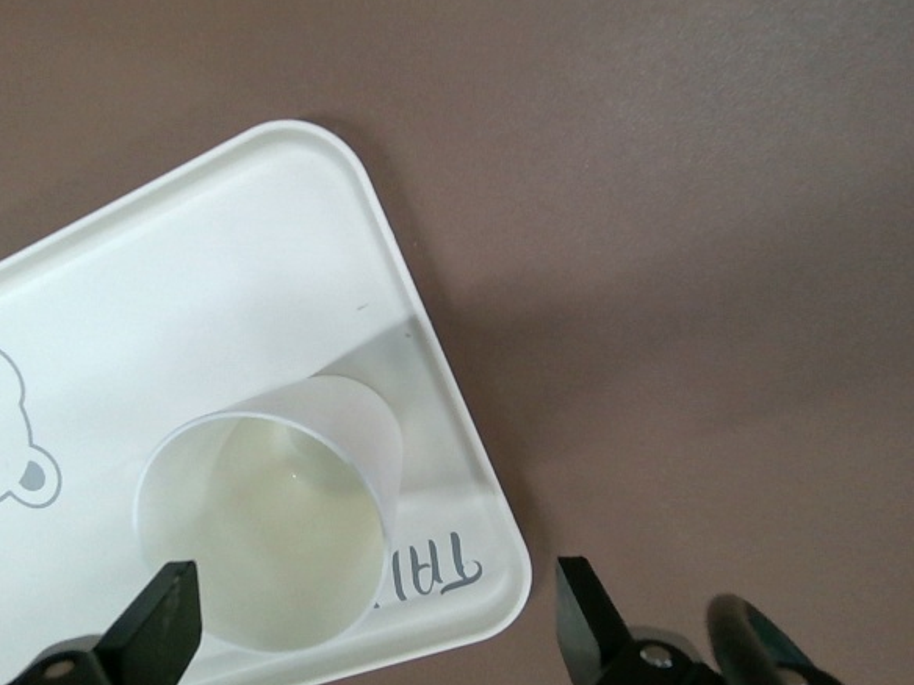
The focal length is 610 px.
Query: Tell me: left or right, which way does the cream bear-printed tray located at (244,276) have to move in this photo to be in line with the gripper?
Result: Right.
Query: Tell me: does a rightward step of the gripper take it away from the cup? (Y/N)
Result: Y.
Query: Is it true that advancing the gripper 5.5 inches would make its fingertips undershoot the cup? (Y/N)
Result: N.
Query: What's the vertical direction in the image for the gripper to retreat from the cream bear-printed tray located at (244,276)?
Result: Down.
